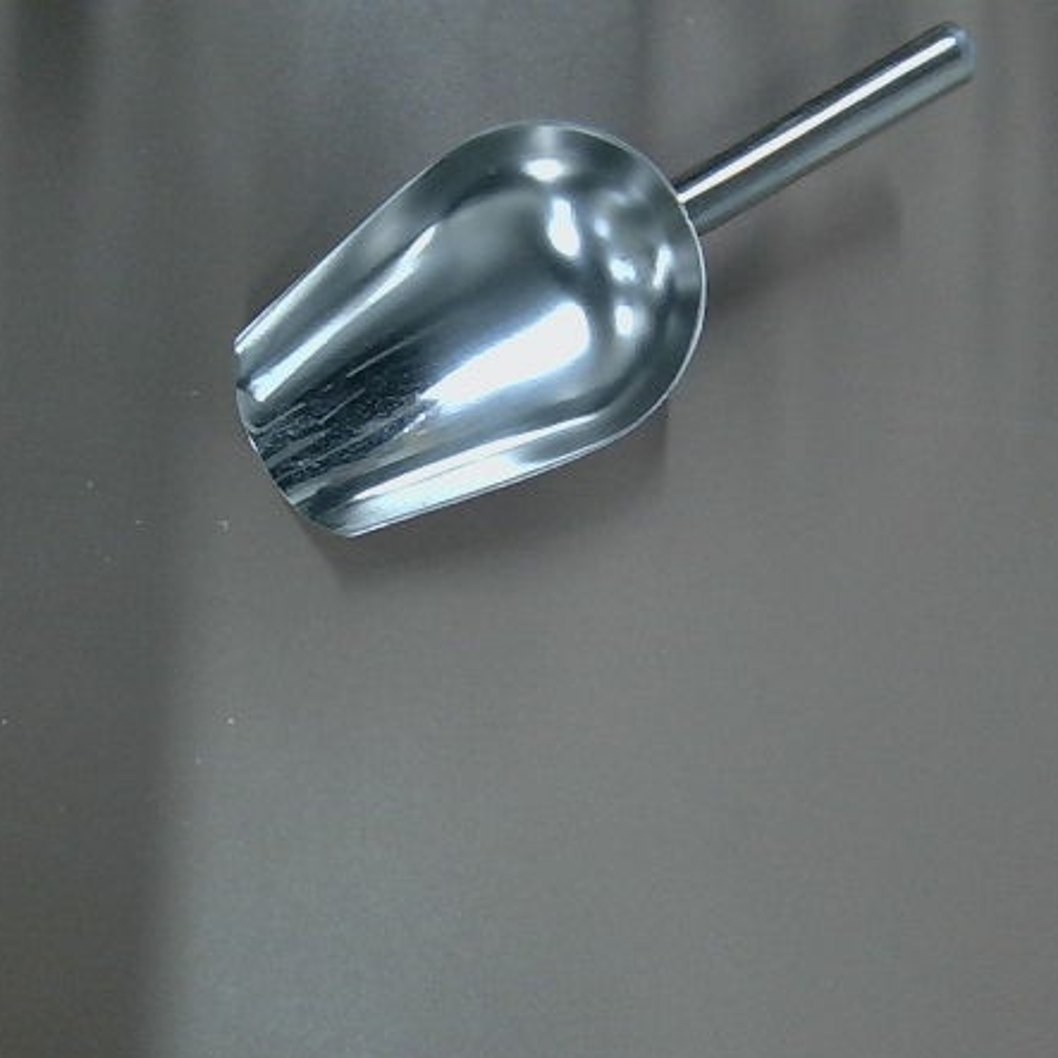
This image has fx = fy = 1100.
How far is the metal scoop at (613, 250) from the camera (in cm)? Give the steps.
True size ≈ 8.4 cm
Edge pixels: (526, 125), (690, 360)
Apparent size = √((690 - 526)² + (360 - 125)²) = 287 px
Depth = focal length × true size / apparent size = 1100 × 8.4 / 287 = 32.2 cm
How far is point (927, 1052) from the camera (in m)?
0.377
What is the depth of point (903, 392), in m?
0.373
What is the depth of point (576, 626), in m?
0.365
